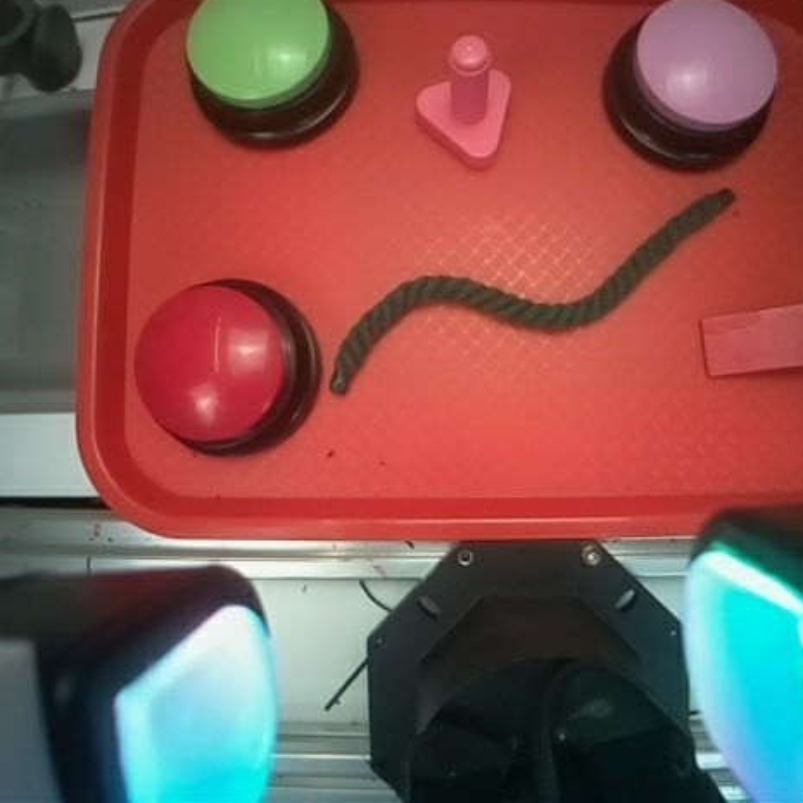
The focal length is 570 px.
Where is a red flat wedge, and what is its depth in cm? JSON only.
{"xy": [774, 337], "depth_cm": 28.1}
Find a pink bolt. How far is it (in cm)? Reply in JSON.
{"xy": [465, 102], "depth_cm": 26.5}
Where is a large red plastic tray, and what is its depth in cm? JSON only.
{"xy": [493, 475], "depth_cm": 28.5}
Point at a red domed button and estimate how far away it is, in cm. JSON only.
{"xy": [220, 363], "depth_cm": 24.3}
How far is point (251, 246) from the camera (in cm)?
28.6
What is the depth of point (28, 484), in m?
0.28
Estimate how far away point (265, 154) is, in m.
0.29
